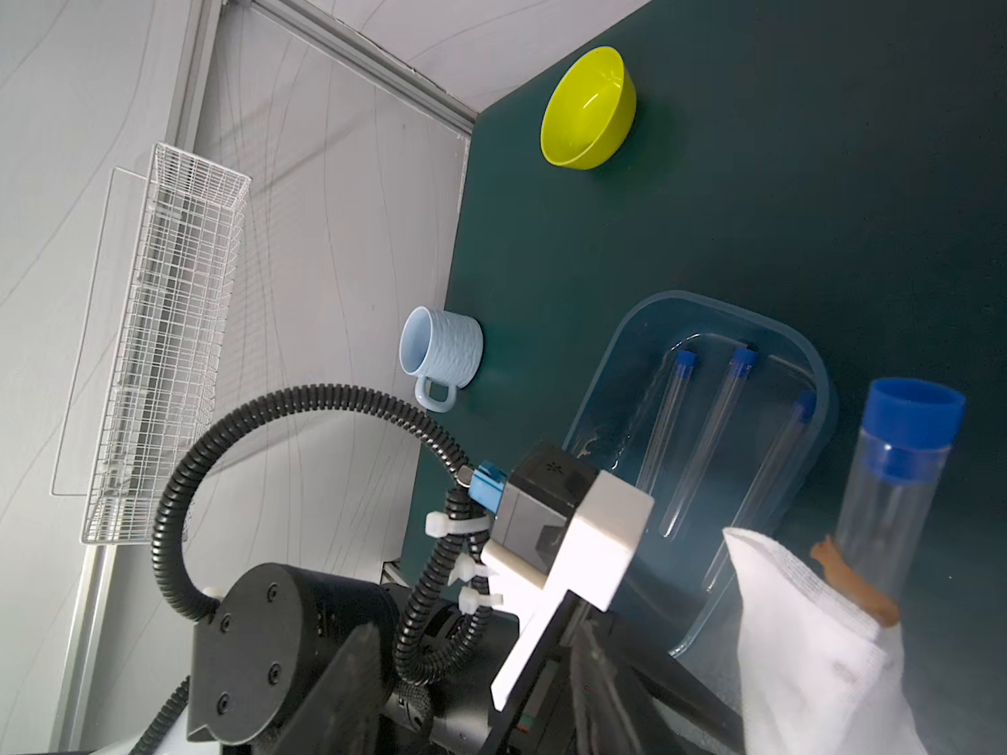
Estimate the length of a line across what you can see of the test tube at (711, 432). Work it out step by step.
Physical size ≈ 15.8 cm
Opposite edges: (665, 538), (748, 349)
Apparent size = √((748 - 665)² + (538 - 349)²) = 206 px
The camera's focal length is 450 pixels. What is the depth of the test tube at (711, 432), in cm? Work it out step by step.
Depth = focal length × physical size / apparent size = 450 × 15.8 / 206 = 34.5 cm
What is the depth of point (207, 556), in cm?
61.6
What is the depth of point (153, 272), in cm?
53.1
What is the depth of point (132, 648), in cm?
57.3
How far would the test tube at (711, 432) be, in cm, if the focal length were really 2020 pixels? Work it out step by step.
Depth = focal length × physical size / apparent size = 2020 × 15.8 / 206 = 154.9 cm
